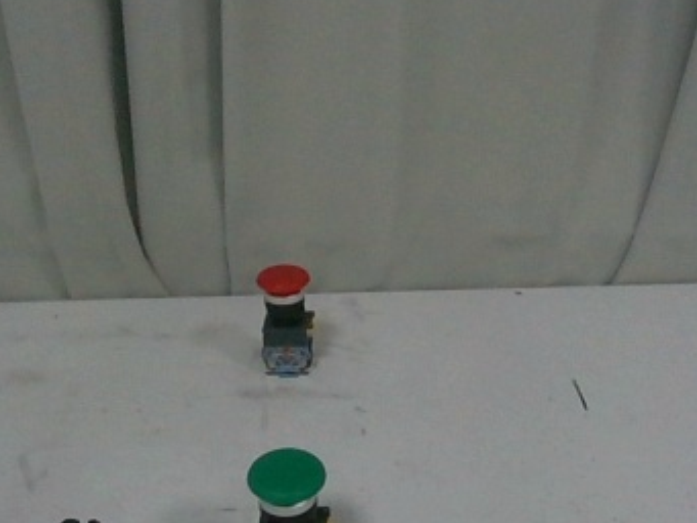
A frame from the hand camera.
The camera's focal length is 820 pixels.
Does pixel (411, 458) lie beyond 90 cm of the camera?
No.

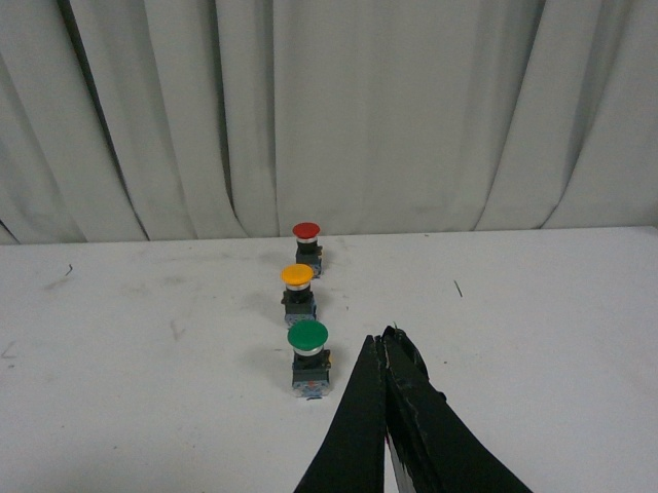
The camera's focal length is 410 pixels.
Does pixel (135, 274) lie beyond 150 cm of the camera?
No.

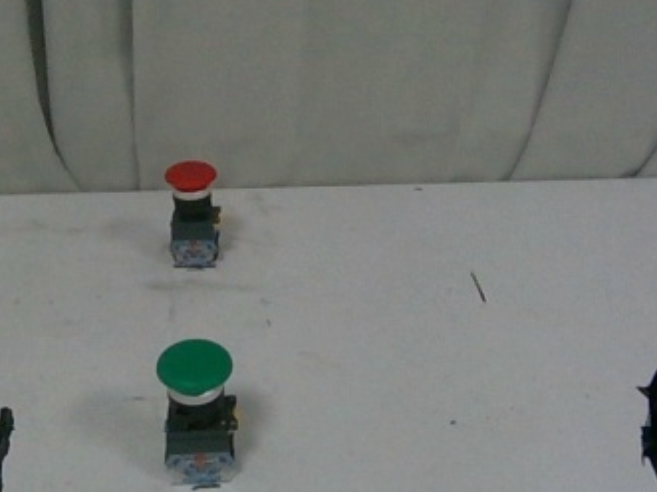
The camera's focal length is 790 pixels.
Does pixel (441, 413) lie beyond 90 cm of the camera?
No.

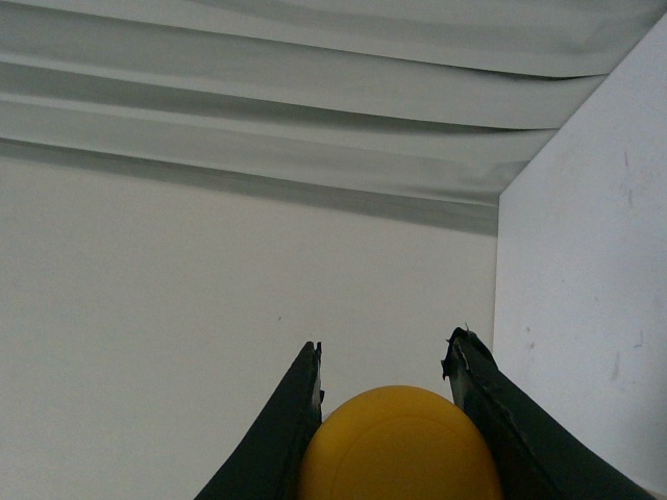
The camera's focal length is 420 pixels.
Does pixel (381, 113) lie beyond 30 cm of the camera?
Yes.

